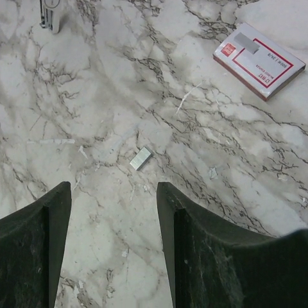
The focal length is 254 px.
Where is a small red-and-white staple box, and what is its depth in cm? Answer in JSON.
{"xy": [259, 61], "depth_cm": 22.0}
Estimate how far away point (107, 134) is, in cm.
29.9
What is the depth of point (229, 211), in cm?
22.3
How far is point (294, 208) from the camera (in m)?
0.200
